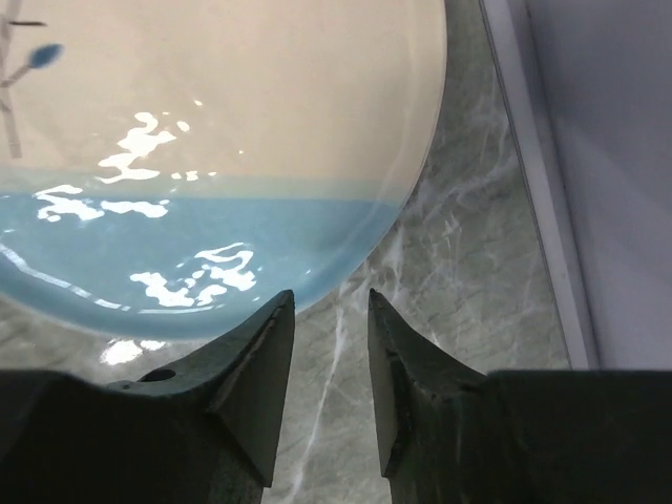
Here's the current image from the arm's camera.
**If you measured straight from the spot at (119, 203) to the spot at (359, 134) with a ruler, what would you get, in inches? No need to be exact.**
4 inches

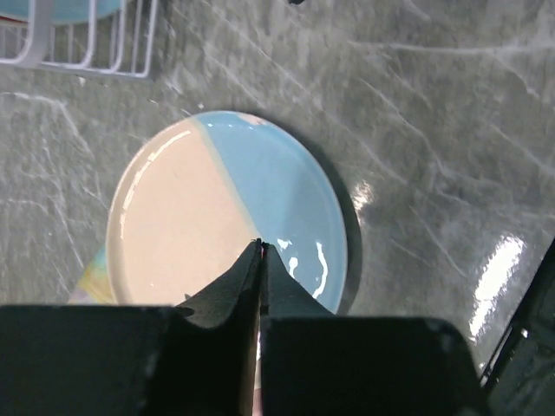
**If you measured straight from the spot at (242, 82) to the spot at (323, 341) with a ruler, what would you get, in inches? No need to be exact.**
10 inches

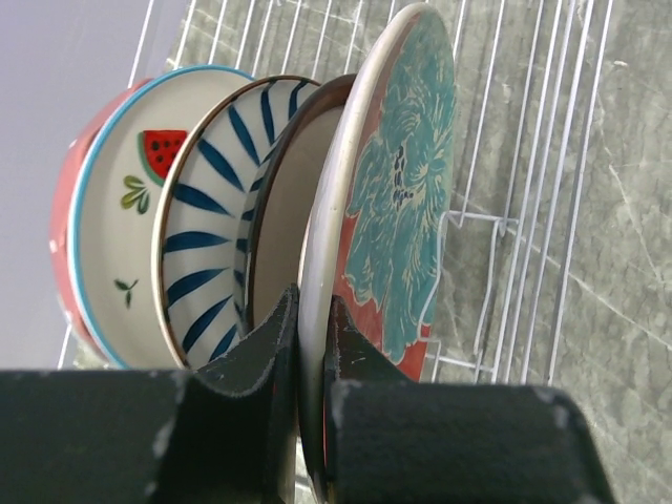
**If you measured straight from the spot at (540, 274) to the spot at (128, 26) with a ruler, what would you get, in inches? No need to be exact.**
17 inches

